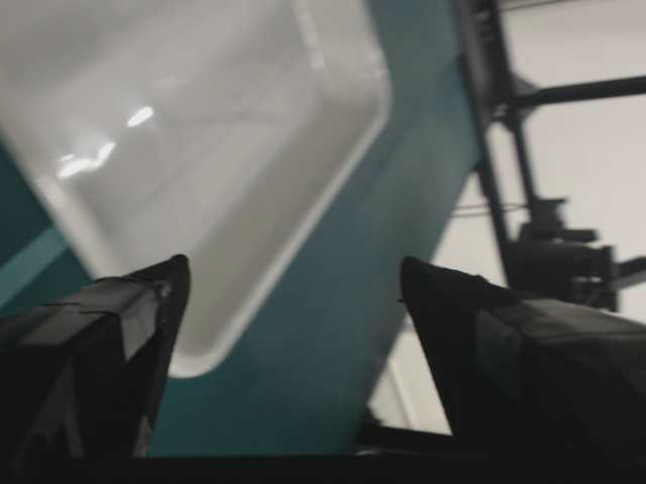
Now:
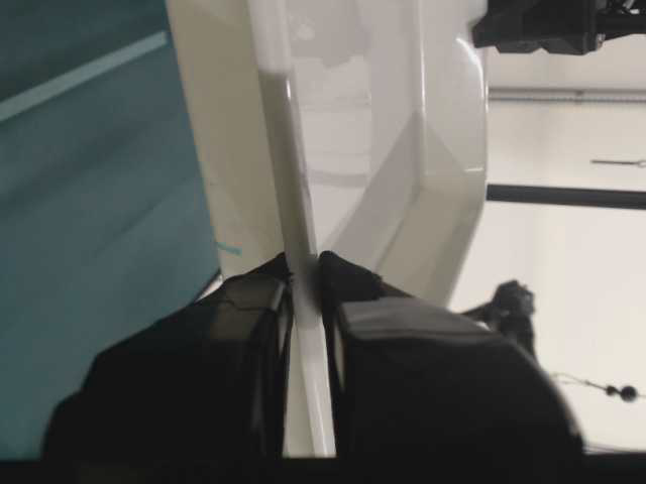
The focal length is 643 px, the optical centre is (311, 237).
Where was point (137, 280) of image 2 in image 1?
[414, 213]
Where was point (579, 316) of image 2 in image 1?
out of view
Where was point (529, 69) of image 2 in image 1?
out of view
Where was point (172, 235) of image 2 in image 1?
[435, 162]
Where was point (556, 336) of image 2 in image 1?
out of view
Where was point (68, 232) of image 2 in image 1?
[362, 163]
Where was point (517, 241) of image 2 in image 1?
out of view
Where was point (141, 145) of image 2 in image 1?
[407, 63]
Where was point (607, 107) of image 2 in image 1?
out of view
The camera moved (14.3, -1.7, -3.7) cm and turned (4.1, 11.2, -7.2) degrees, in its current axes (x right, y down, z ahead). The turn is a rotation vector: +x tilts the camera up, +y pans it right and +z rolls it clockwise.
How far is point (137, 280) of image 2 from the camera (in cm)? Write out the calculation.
In image 1: (414, 213)
Lens distortion: small
Without the rotation = (414, 213) rotated by (-4.1, -11.2, 7.2) degrees = (287, 264)
Disparity in x = 287 − 137 = 150 px
Pixels from centre = 287 − 311 = -24 px
Depth = (focal length × move right − pixels from centre × move ahead) / disparity = (643 × 14.3 − (-24) × (-3.7)) / 150 = (9194.9 − 88.8) / 150 = 9106.1 / 150 = 60.7 cm
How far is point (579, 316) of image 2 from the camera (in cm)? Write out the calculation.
In image 1: out of view, so can't triangulate
Depth ≈ 128.8 cm
